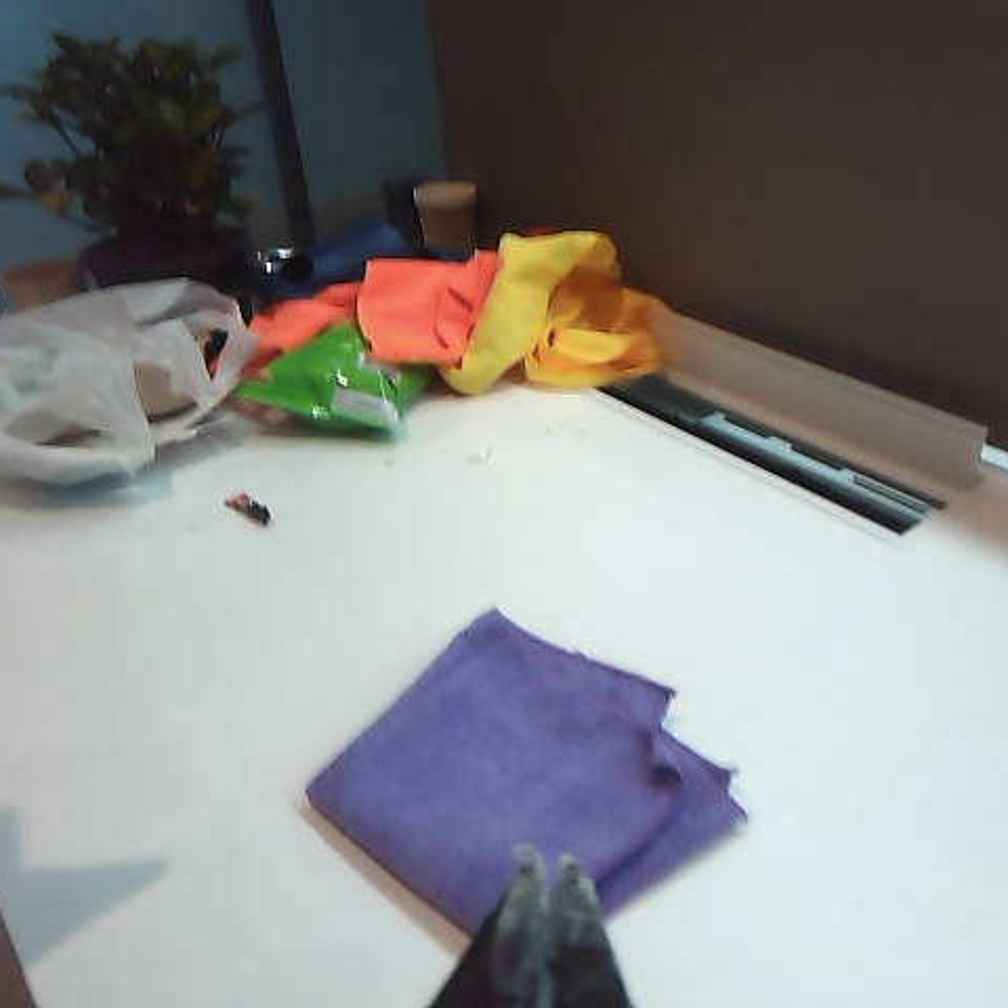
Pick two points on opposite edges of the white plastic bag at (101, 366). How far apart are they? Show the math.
True span ≈ 14.8 cm
Endpoints: (89, 292), (119, 474)
Span in pixels = √((119 - 89)² + (474 - 292)²) = 184 px
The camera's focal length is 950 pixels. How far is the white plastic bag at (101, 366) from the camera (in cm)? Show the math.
Distance from the camera = focal length · true span / span in pixels = 950 · 14.8 / 184 = 76.4 cm
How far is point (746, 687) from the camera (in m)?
0.559
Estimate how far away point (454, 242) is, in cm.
113.0
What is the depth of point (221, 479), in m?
0.758
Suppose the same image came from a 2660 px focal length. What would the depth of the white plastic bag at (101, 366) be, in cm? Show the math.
Distance from the camera = focal length · true span / span in pixels = 2660 · 14.8 / 184 = 214.0 cm
